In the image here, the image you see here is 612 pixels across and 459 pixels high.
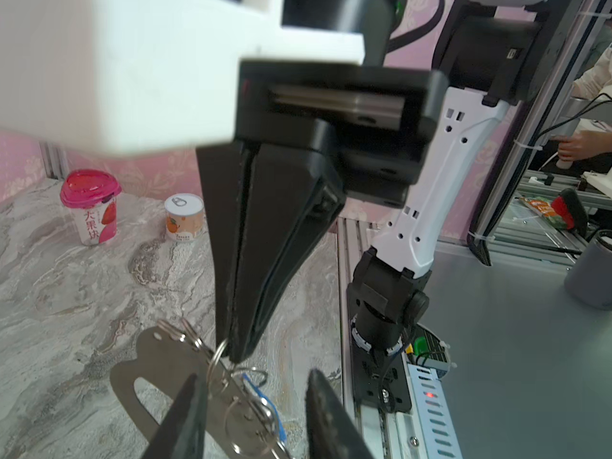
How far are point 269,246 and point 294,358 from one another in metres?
0.392

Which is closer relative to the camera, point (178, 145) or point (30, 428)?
point (178, 145)

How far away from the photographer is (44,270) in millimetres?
485

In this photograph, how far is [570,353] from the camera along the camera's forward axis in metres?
0.579

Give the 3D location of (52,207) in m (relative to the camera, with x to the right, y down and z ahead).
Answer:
(-0.538, -0.042, 0.609)

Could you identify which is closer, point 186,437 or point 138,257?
point 186,437

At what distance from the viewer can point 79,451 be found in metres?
0.321

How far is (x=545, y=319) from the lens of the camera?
631 millimetres

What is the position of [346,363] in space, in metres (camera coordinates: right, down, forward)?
(0.051, 0.172, 0.477)

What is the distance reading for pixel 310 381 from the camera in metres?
0.092

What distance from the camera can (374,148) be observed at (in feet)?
0.379

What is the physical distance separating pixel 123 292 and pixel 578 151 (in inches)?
54.01

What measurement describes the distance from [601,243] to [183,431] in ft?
2.593

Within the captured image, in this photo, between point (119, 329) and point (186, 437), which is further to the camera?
point (119, 329)

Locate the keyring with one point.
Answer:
(228, 404)

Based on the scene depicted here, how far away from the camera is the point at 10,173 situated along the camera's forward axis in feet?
2.042

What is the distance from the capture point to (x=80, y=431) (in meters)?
0.334

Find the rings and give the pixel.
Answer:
[270, 411]
